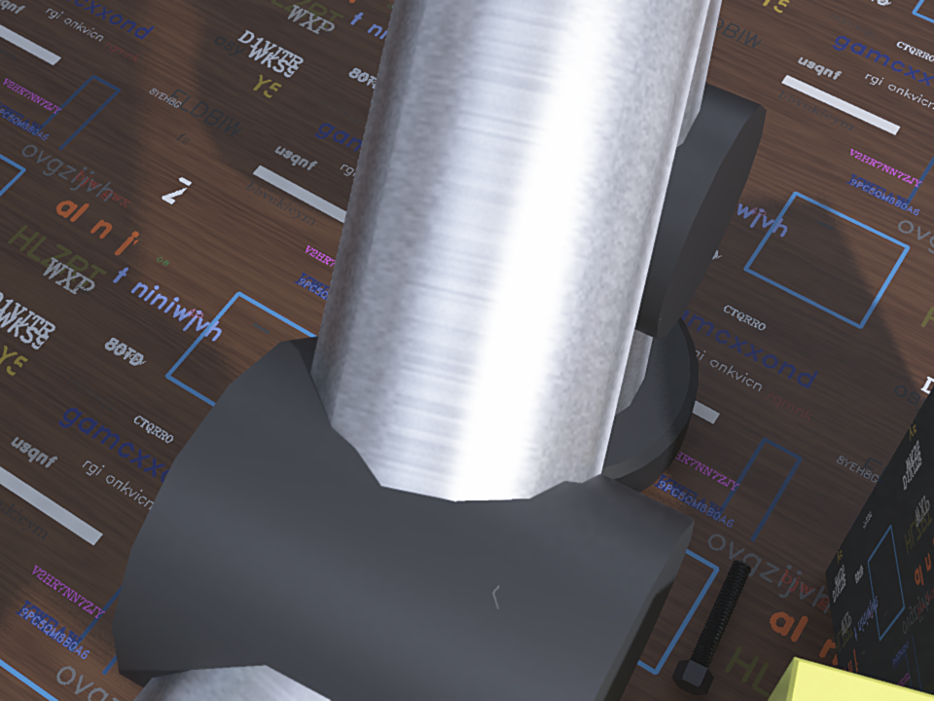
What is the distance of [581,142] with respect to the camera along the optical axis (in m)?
0.257

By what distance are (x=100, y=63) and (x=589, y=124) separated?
494 mm

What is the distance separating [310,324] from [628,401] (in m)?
0.151

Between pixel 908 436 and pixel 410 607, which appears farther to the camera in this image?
pixel 908 436

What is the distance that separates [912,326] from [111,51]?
40.7 centimetres

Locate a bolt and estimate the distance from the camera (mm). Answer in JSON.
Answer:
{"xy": [719, 616], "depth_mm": 540}

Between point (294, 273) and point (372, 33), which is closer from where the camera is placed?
point (294, 273)

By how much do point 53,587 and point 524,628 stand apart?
36.2 centimetres

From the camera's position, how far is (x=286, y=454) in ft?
0.856

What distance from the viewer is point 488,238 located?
0.838 ft

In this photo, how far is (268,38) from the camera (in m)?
0.703

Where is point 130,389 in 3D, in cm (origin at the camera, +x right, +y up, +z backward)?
(-14.4, -1.7, -60.3)

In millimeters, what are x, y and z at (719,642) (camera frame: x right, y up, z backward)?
(97, -112, -539)

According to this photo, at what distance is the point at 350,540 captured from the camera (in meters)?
0.252

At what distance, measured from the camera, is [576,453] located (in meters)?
0.268

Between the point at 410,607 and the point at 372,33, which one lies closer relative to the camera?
the point at 410,607

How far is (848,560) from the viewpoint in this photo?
1.714 ft

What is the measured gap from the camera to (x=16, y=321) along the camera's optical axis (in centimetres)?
62.0
